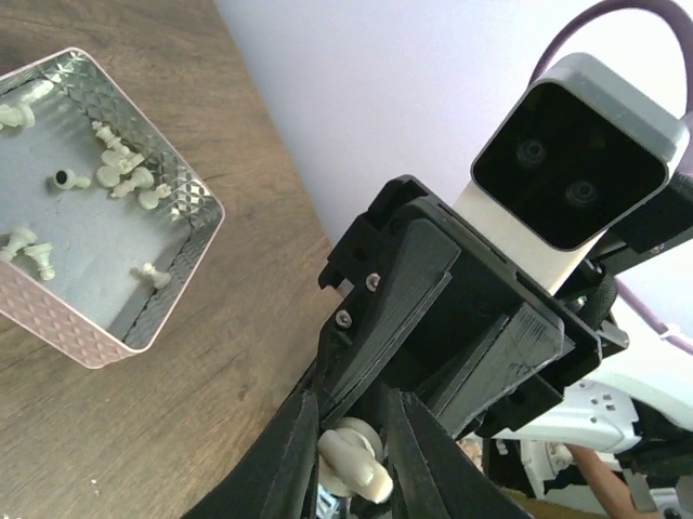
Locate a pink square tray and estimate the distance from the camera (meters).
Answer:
(65, 331), 0.264 meters

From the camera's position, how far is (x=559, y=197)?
12.7cm

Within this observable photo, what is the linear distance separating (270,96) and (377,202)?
576 millimetres

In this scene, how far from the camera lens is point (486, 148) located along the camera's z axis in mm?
130

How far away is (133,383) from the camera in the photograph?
318 millimetres

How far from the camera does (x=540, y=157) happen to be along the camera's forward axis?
0.12 m

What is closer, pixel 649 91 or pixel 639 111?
pixel 639 111

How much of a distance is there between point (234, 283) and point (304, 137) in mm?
324

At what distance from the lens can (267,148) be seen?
596 millimetres

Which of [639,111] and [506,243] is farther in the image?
[506,243]

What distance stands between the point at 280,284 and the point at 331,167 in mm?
251

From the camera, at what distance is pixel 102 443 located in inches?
11.22

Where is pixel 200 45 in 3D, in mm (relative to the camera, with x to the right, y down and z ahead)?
(-190, -276, 533)

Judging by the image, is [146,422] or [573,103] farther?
[146,422]

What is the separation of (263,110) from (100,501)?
1.682 ft

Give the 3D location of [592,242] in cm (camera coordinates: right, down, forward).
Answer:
(7.6, -0.6, 13.3)

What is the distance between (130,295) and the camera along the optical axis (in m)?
0.34

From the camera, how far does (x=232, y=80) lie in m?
0.57
